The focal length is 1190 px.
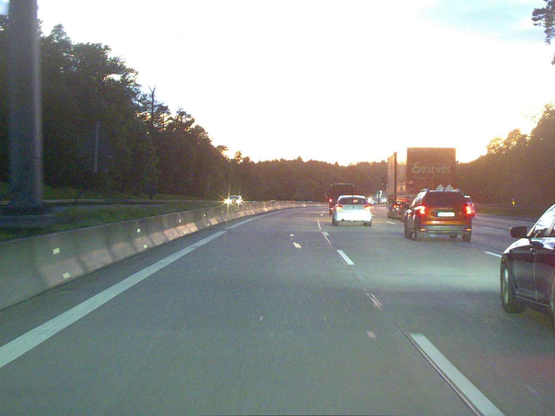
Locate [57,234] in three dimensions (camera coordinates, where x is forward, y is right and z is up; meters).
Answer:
(18.65, -3.44, -0.42)

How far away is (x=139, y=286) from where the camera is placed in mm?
17607

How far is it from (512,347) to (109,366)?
150 inches

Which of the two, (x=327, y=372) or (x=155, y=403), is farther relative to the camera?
(x=327, y=372)

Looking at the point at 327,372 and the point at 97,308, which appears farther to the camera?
the point at 97,308

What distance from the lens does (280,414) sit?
301 inches

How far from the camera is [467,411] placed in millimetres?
7875

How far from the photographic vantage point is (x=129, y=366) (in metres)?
9.67

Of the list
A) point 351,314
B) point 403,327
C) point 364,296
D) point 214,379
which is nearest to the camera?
point 214,379

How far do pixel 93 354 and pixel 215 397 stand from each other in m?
2.46

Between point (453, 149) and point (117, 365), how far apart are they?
51.7 m

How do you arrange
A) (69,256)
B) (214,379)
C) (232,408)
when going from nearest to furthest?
(232,408) → (214,379) → (69,256)

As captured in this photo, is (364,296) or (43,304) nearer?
(43,304)

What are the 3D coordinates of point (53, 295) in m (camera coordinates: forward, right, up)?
(15.95, -3.00, -1.17)

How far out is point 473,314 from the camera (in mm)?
13955

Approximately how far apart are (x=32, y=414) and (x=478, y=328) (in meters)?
6.15

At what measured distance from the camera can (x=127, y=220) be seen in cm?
2640

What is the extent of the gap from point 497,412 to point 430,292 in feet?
29.5

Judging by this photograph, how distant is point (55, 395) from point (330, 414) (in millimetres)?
1962

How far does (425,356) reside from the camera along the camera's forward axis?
34.1 ft

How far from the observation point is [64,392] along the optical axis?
334 inches

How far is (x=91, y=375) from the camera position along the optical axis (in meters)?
9.32

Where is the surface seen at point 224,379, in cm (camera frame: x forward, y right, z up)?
(902, -40, -129)
